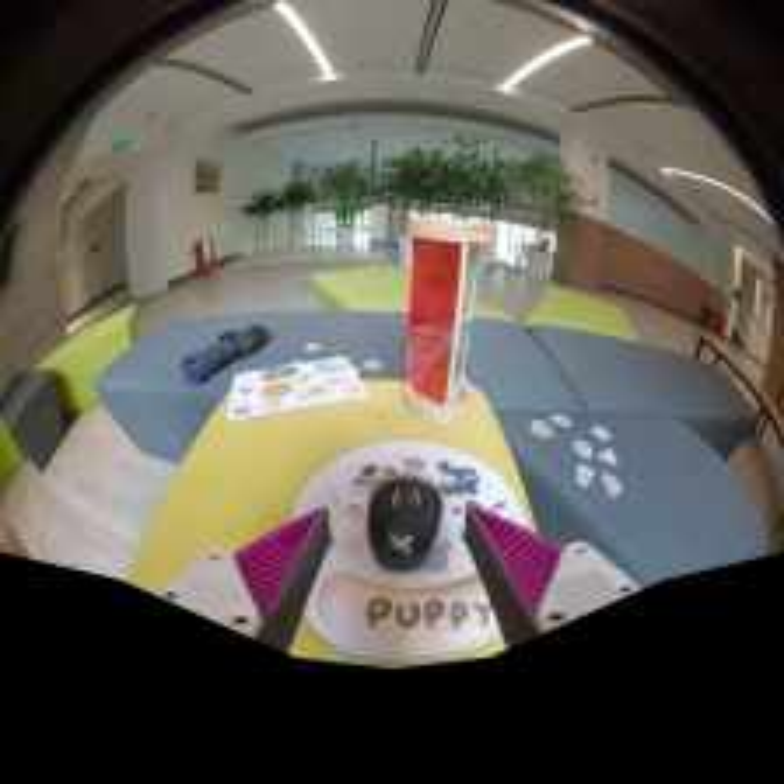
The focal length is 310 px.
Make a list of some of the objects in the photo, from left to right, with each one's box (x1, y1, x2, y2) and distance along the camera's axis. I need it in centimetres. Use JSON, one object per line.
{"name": "red fire extinguisher box", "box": [192, 238, 214, 273], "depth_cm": 402.0}
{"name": "framed wall picture", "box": [196, 161, 220, 192], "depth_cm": 355.5}
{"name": "green potted plant", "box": [242, 189, 280, 252], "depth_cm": 509.3}
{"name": "green potted plant", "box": [280, 178, 315, 248], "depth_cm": 501.2}
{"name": "lime green ottoman", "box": [312, 270, 514, 322], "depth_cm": 115.8}
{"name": "green potted plant", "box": [318, 161, 371, 245], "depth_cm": 499.8}
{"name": "black computer mouse", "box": [368, 476, 441, 570], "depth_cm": 23.1}
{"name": "lime green ottoman", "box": [522, 287, 637, 343], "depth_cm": 112.8}
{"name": "small paper sticker", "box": [532, 420, 553, 438], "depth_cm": 45.7}
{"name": "small paper sticker", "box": [574, 441, 592, 458], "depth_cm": 40.9}
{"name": "small paper sticker", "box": [578, 466, 595, 486], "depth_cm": 36.7}
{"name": "small paper sticker", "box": [602, 472, 623, 497], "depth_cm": 33.9}

